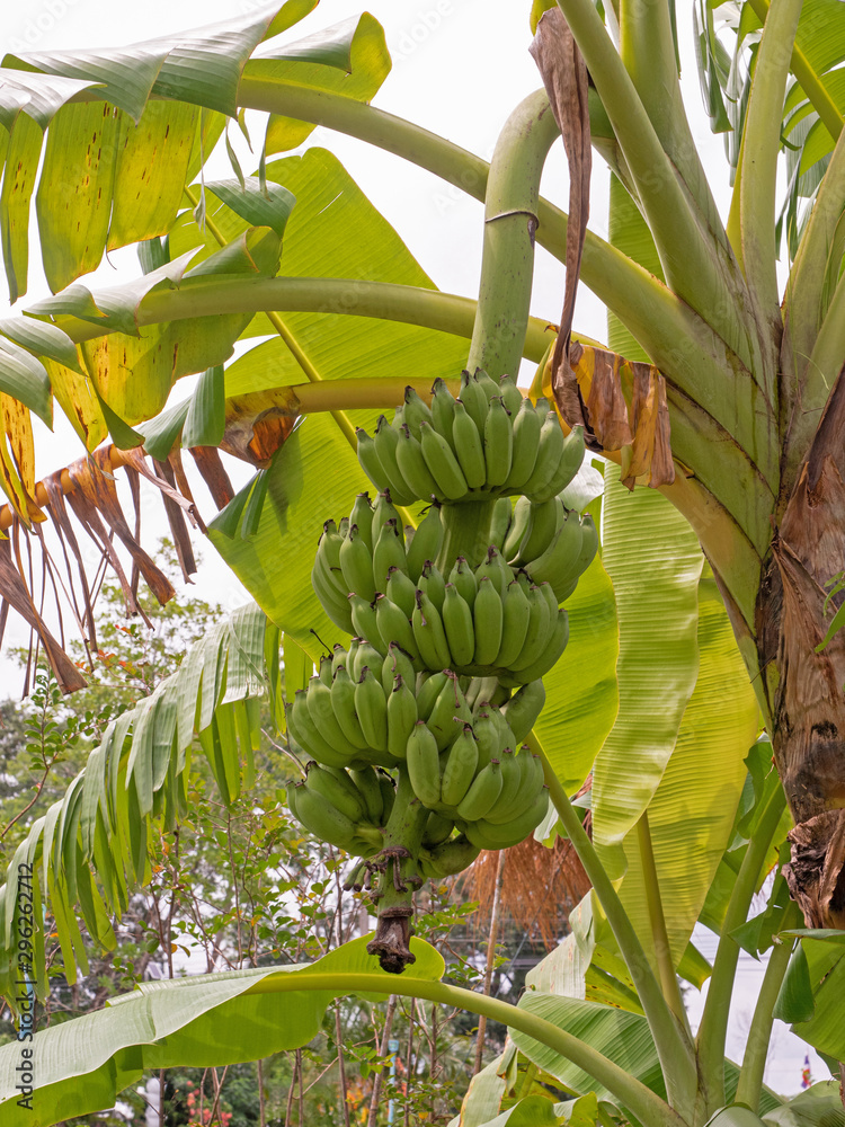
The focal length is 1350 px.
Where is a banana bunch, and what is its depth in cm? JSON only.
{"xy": [470, 445], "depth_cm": 173.3}
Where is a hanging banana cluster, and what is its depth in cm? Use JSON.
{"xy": [439, 642], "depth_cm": 166.0}
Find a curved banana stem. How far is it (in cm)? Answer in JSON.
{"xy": [512, 237], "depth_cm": 178.0}
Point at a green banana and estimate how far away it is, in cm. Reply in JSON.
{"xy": [524, 446], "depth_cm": 175.6}
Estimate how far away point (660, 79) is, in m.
2.259
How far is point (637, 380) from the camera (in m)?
2.175
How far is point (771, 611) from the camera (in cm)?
217.7
